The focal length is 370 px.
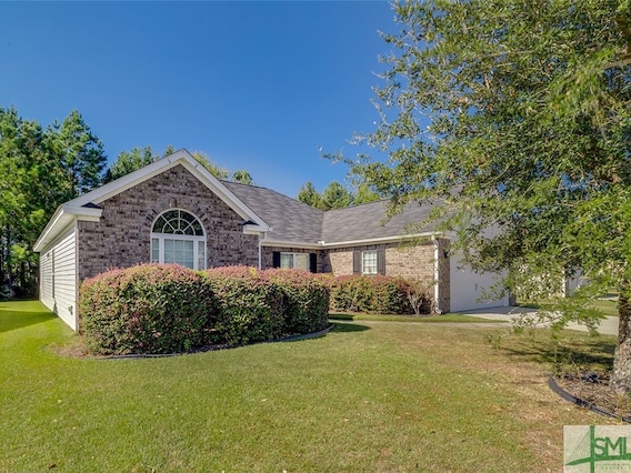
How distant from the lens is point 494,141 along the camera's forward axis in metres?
4.74

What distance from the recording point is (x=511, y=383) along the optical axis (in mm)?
5992

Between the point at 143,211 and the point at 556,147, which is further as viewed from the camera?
the point at 143,211

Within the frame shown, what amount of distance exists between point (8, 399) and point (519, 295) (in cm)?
714

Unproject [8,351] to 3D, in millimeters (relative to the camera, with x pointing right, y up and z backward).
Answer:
(-6736, -2523, -8212)

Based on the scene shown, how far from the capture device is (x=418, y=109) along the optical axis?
629 centimetres

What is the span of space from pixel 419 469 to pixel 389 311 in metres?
11.5

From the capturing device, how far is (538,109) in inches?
179

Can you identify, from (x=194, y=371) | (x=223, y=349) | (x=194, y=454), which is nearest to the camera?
(x=194, y=454)

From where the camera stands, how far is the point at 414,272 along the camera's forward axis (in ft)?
50.9

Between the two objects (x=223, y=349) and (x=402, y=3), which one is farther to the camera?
(x=223, y=349)

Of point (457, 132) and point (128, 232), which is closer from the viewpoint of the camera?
point (457, 132)

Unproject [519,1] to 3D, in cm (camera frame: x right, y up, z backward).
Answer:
(250, 288, -447)

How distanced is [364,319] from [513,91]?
31.4 ft

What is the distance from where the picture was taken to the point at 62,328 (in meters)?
11.6

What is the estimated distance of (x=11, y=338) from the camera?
9.81 m

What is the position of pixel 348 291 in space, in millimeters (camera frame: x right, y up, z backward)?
(1400, -2339, -15649)

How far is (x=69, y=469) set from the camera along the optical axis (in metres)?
3.42

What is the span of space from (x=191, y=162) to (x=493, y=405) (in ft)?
34.4

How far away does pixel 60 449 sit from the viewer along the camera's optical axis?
3.79 meters

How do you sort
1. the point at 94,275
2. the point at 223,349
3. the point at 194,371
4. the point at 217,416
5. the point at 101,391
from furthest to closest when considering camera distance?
1. the point at 94,275
2. the point at 223,349
3. the point at 194,371
4. the point at 101,391
5. the point at 217,416

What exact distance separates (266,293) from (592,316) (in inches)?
259

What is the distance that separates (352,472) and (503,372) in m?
4.51
